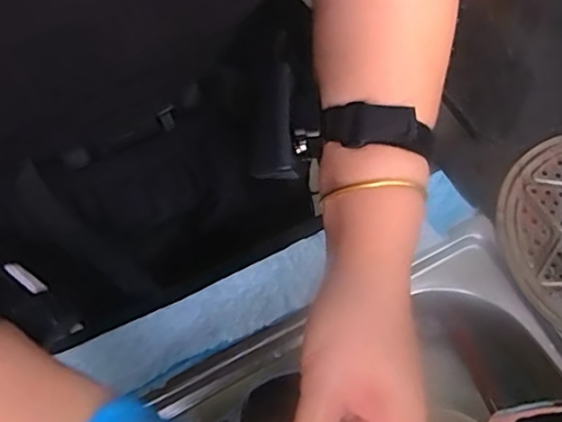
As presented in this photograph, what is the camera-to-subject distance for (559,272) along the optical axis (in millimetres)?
520

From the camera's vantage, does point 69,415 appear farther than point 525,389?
No

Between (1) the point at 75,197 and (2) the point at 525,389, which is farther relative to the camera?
(2) the point at 525,389

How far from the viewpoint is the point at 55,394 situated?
0.327 metres

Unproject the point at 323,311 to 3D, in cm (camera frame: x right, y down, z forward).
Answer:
(2.5, 5.4, 31.6)

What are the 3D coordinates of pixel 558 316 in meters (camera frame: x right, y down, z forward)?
(0.253, 0.097, 0.498)

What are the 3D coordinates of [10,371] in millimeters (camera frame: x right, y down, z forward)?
(-138, 83, 328)

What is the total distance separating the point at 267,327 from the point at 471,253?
0.676 feet

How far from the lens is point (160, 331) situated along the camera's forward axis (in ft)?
1.809

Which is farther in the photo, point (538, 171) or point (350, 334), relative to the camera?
point (538, 171)

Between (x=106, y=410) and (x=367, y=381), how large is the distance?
139 millimetres

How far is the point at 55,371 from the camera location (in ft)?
1.097

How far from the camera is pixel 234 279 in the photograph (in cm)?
56.6

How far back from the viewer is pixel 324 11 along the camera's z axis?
0.349 m

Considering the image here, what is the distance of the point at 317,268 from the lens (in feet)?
1.837

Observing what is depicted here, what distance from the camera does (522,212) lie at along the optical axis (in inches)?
21.88

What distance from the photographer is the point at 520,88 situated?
65.4 centimetres

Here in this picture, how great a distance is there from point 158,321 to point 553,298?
36.6 cm

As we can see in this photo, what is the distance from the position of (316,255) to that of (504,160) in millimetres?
229

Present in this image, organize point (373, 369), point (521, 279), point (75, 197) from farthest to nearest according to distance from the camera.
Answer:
point (521, 279)
point (75, 197)
point (373, 369)

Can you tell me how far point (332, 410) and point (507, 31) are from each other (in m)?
0.584

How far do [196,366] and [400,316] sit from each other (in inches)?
10.47

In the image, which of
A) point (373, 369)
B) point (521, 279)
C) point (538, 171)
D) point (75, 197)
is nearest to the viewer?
point (373, 369)
